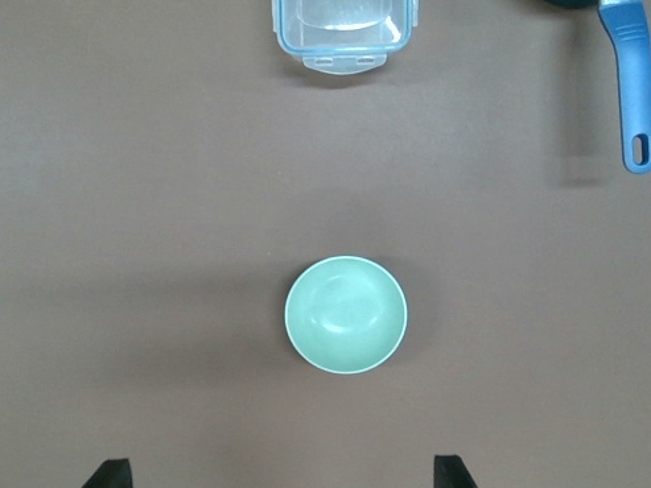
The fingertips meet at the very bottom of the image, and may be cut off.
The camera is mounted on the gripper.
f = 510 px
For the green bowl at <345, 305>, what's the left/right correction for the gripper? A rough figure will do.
right 5 centimetres
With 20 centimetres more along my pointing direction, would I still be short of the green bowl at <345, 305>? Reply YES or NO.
YES
